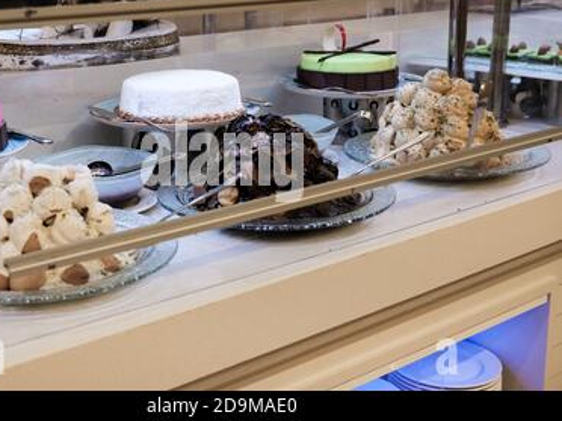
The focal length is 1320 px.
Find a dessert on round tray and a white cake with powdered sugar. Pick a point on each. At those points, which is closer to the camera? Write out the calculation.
Dessert on round tray: pixel (271, 187), depth ≈ 186.8 cm
White cake with powdered sugar: pixel (182, 97), depth ≈ 206.4 cm
Comparison: 186.8 < 206.4
Closer: dessert on round tray
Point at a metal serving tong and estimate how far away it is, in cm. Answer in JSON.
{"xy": [237, 178], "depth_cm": 187.4}
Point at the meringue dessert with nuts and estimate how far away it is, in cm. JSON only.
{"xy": [30, 230], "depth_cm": 166.2}
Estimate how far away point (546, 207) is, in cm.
210.7
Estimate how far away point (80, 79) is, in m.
2.136
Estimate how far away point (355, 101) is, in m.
2.297
